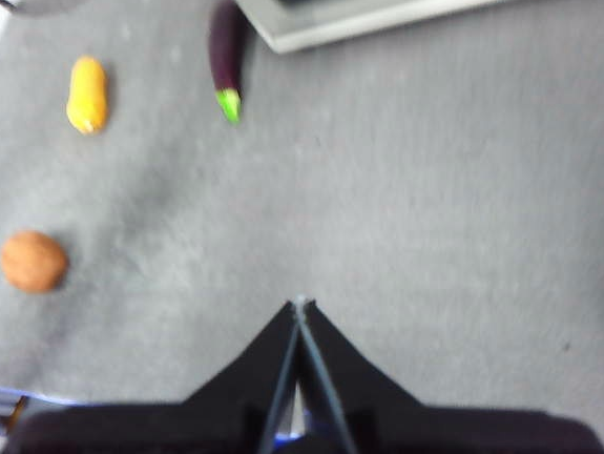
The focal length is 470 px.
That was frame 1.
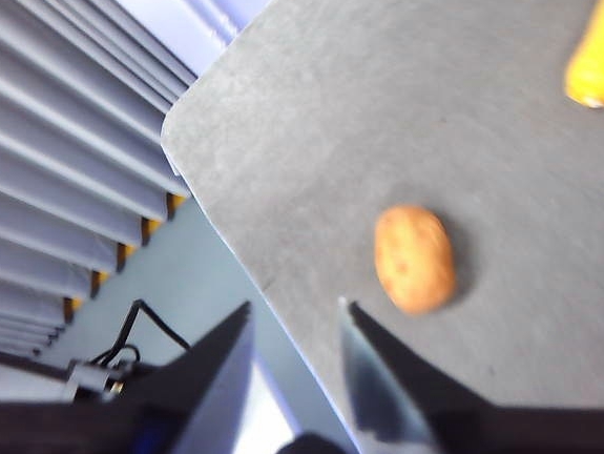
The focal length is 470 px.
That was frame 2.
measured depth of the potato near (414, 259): 0.370 meters
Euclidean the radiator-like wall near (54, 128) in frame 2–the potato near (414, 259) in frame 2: 1.244 meters
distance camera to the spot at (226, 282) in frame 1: 0.441 meters
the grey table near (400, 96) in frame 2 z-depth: 0.495 meters
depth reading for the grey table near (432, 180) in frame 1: 0.380 meters
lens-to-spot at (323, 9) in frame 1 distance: 0.434 meters
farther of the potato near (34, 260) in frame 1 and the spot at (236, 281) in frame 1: the potato near (34, 260) in frame 1
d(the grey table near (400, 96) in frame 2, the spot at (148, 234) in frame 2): 1.492 meters
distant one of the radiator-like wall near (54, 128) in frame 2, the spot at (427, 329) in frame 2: the radiator-like wall near (54, 128) in frame 2
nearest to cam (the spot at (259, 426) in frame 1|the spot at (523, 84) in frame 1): the spot at (259, 426) in frame 1
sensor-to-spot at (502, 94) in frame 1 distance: 0.378 meters
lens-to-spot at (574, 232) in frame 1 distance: 0.316 meters
